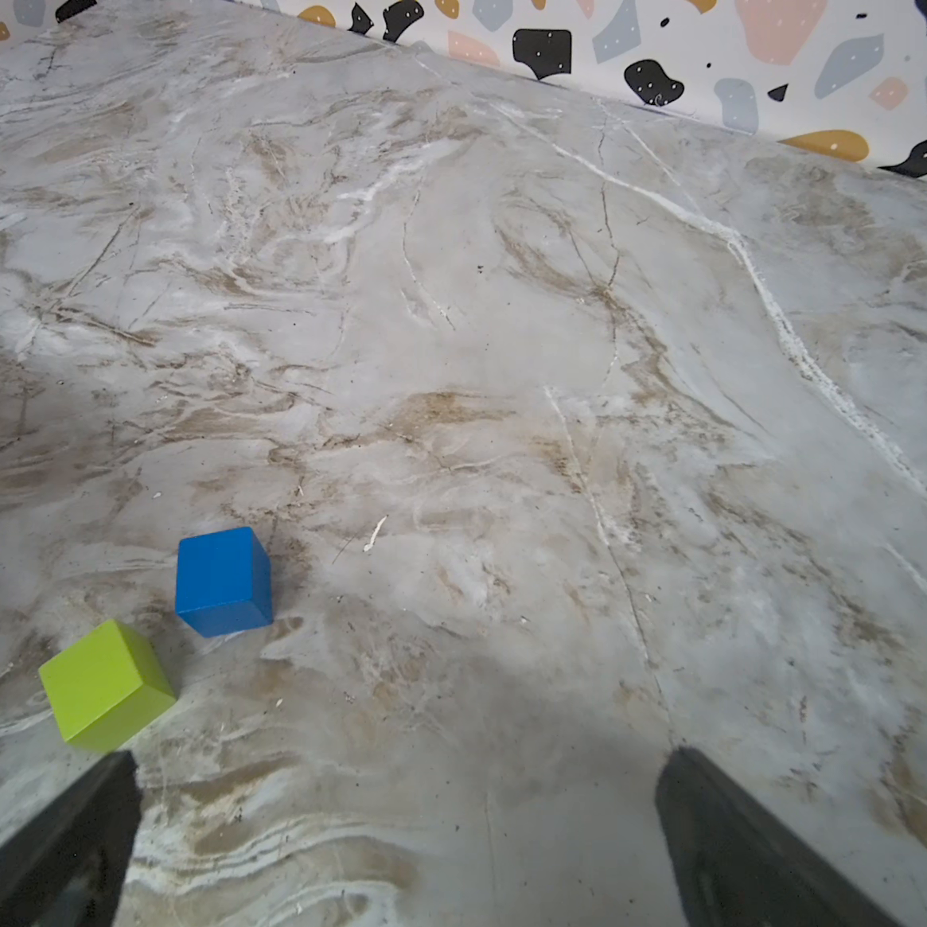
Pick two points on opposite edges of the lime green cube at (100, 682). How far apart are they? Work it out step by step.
True span ≈ 3.8 cm
Edge pixels: (74, 644), (135, 733)
Apparent span = √((135 - 74)² + (733 - 644)²) = 108 px
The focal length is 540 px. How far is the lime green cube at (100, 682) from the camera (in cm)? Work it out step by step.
Distance = focal length · true span / apparent span = 540 · 3.8 / 108 = 19.0 cm
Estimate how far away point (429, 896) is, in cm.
17.8
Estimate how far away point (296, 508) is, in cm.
25.6
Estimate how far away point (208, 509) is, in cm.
25.9
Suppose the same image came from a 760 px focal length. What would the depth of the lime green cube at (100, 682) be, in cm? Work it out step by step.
Distance = focal length · true span / apparent span = 760 · 3.8 / 108 = 26.7 cm
